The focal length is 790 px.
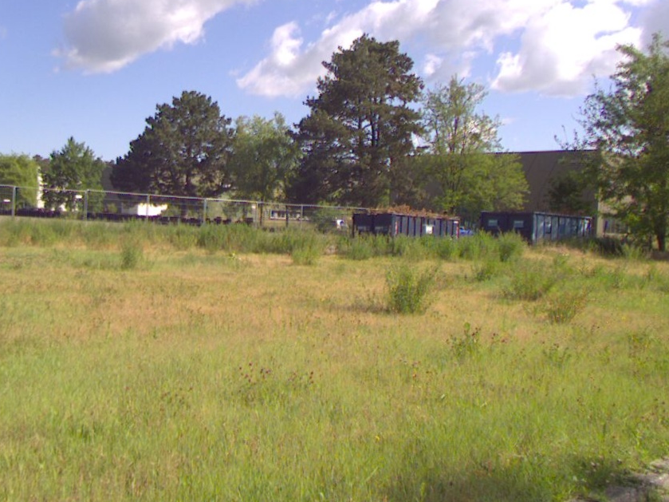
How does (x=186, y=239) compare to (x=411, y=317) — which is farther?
(x=186, y=239)

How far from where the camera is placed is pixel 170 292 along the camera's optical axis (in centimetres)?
1359

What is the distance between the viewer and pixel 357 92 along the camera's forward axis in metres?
75.7

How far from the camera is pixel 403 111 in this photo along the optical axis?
76.8m

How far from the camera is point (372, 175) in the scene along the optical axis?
236 feet

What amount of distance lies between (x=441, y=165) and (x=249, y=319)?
215 feet

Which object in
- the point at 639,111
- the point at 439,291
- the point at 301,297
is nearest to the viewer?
the point at 301,297

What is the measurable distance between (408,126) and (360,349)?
228ft

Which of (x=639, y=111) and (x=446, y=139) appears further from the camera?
(x=446, y=139)

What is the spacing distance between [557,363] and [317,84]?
69407 millimetres

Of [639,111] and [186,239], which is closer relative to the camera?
[186,239]

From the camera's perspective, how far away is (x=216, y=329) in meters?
9.87

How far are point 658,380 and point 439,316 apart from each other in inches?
170

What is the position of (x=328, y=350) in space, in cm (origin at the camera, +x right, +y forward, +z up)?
(-9, 823, -98)

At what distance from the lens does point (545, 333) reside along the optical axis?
1205 centimetres

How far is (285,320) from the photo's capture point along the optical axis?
1005 cm

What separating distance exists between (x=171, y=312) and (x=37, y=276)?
4612mm

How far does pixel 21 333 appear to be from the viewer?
8.39 metres

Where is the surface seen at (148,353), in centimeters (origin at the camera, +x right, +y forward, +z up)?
(-179, 753, -97)

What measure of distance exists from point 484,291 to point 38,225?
53.7 ft

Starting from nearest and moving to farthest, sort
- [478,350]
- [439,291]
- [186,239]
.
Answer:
[478,350], [439,291], [186,239]

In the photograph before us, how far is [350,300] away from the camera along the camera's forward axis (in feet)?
45.4

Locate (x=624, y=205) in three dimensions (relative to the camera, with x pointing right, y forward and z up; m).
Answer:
(13.86, 42.68, 2.19)
